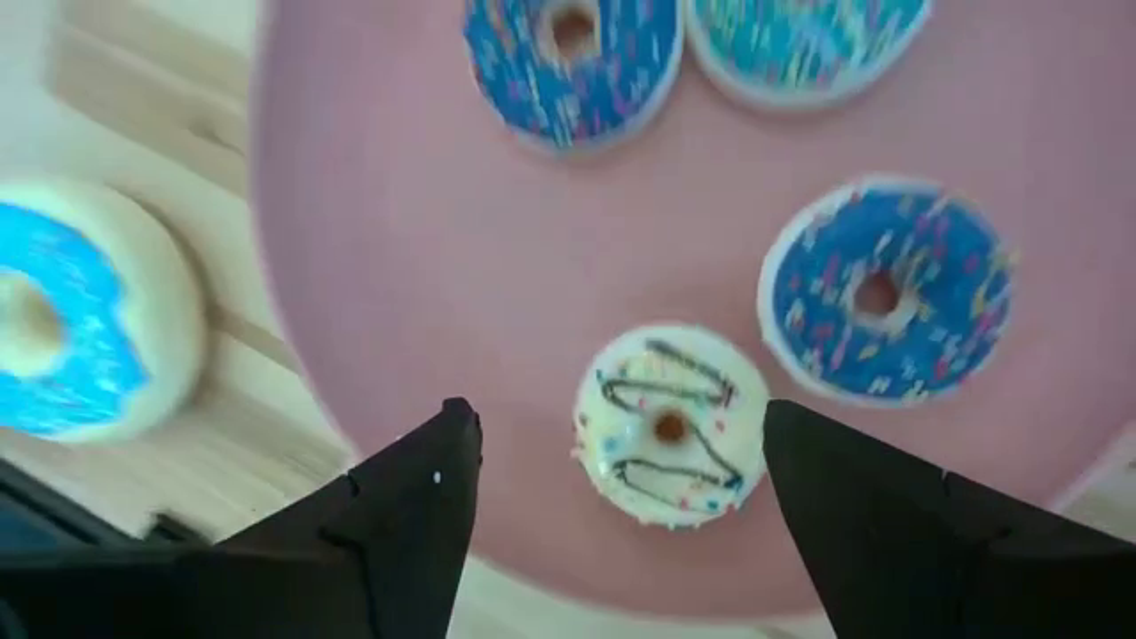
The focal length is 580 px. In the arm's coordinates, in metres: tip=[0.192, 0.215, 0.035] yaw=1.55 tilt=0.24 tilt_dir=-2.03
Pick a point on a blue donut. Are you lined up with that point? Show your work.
Blue donut: pixel (73, 398)
Where the gripper would land: (637, 386)
Gap right in the image ≈ -0.159 m
Gap up in the image ≈ -0.016 m
Image right, in the arm's axes = (cos(yaw), sin(yaw)) = (cos(1.55), sin(1.55)) = (0.021, 1.000)
Image up, in the arm's axes = (-sin(yaw), cos(yaw)) = (-1.000, 0.021)
Move = gap right × image right + gap up × image up = -0.159 × (0.021, 1.000) + (-0.016) × (-1.000, 0.021) = (0.013, -0.159) m
Goal = tip + move = (0.192, 0.215) + (0.013, -0.159) = (0.205, 0.056) m
Distance to move = √(0.013² + (-0.159)²) = 0.160 m
Lined up (within 0.02 m)? 0.160 ≥ 0.02, so no
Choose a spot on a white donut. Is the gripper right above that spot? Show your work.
White donut: pixel (100, 293)
Where the gripper would land: (637, 386)
Gap right in the image ≈ -0.144 m
Gap up in the image ≈ 0.014 m
Image right, in the arm's axes = (cos(yaw), sin(yaw)) = (cos(1.55), sin(1.55)) = (0.021, 1.000)
Image up, in the arm's axes = (-sin(yaw), cos(yaw)) = (-1.000, 0.021)
Move = gap right × image right + gap up × image up = -0.144 × (0.021, 1.000) + 0.014 × (-1.000, 0.021) = (-0.017, -0.144) m
Goal = tip + move = (0.192, 0.215) + (-0.017, -0.144) = (0.175, 0.071) m
Distance to move = √((-0.017)² + (-0.144)²) = 0.145 m
Lined up (within 0.02 m)? 0.145 ≥ 0.02, so no
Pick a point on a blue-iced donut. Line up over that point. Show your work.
Blue-iced donut: pixel (574, 59)
Where the gripper would land: (637, 386)
Gap right in the image ≈ -0.017 m
Gap up in the image ≈ 0.070 m
Image right, in the arm's axes = (cos(yaw), sin(yaw)) = (cos(1.55), sin(1.55)) = (0.021, 1.000)
Image up, in the arm's axes = (-sin(yaw), cos(yaw)) = (-1.000, 0.021)
Move = gap right × image right + gap up × image up = -0.017 × (0.021, 1.000) + 0.070 × (-1.000, 0.021) = (-0.070, -0.016) m
Goal = tip + move = (0.192, 0.215) + (-0.070, -0.016) = (0.122, 0.199) m
Distance to move = √((-0.070)² + (-0.016)²) = 0.072 m
Lined up before the move (within 0.02 m)? 0.072 ≥ 0.02, so no
